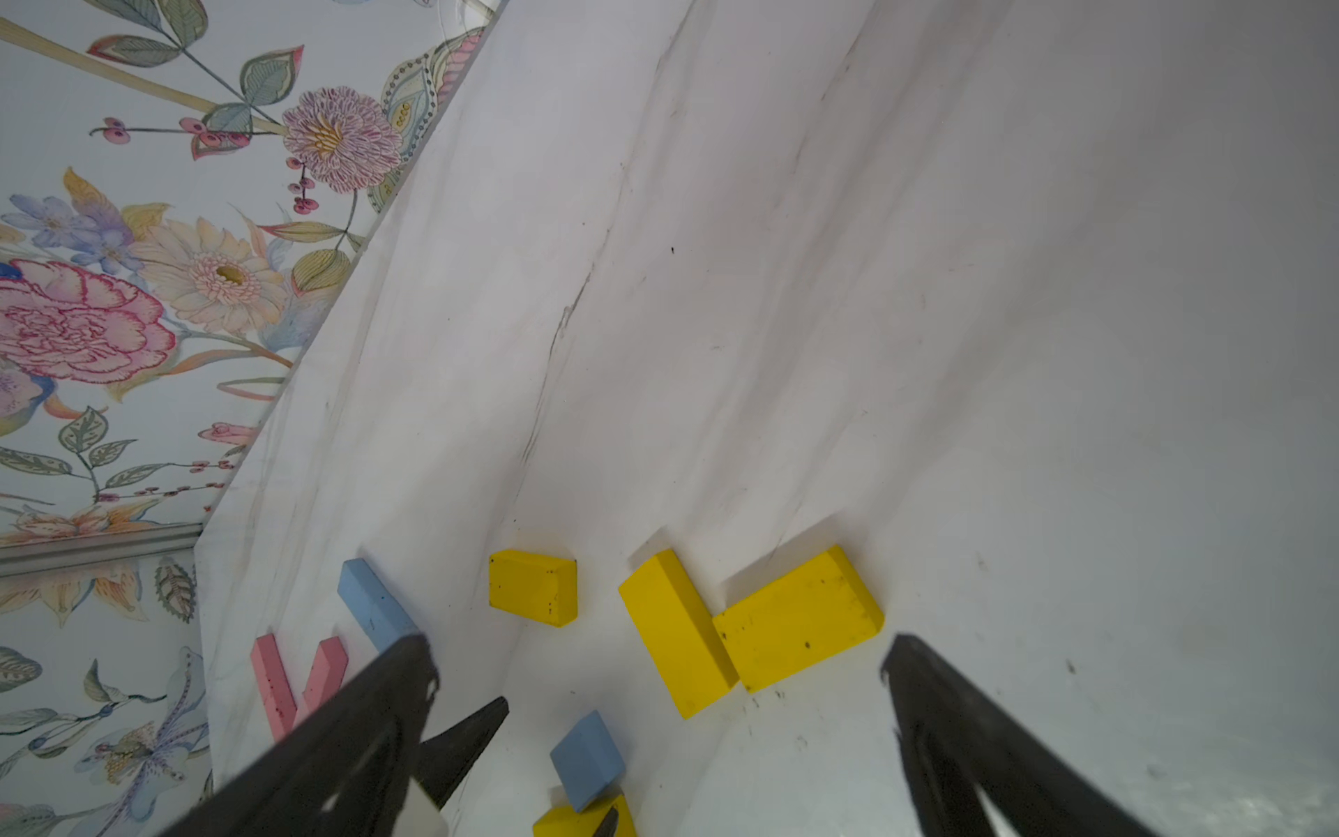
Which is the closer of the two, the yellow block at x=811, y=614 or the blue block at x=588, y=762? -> the yellow block
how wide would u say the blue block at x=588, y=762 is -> 3.5 cm
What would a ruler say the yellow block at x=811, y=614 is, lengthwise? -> 6.2 cm
